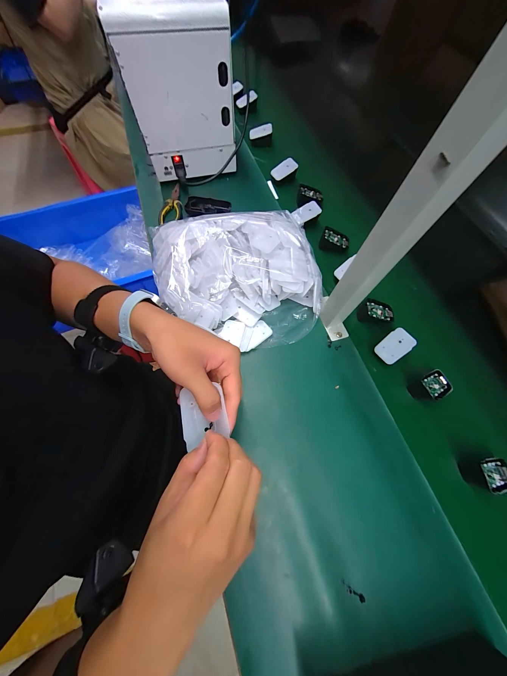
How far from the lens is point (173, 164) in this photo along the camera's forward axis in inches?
22.61

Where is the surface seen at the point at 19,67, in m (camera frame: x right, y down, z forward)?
(-1.271, -1.469, 1.209)

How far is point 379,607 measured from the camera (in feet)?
0.97

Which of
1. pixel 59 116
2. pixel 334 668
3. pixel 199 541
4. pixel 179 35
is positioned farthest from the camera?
pixel 59 116

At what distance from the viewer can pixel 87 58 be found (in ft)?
3.13

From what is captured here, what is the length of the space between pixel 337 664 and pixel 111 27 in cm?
99.1

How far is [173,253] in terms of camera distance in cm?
43.8

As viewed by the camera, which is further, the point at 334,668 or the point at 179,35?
the point at 179,35

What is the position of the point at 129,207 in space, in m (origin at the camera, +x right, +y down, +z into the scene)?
(-0.430, -0.451, 0.771)

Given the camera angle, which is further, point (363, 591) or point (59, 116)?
point (59, 116)

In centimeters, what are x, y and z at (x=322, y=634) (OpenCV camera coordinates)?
(8.9, 38.4, 28.8)

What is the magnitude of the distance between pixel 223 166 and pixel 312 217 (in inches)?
11.26

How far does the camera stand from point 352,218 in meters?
0.87

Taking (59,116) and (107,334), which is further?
(59,116)

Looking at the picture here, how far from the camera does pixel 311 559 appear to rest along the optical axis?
316mm

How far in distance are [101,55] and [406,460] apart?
5.936ft

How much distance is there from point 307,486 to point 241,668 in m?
0.22

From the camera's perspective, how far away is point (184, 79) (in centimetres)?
44.4

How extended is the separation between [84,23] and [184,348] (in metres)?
1.61

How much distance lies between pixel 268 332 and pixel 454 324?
0.41 metres

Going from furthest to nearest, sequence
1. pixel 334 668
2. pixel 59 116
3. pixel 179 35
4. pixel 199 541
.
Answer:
pixel 59 116
pixel 179 35
pixel 334 668
pixel 199 541

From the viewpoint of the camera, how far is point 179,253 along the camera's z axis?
1.429ft

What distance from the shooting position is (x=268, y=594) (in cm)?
30.7
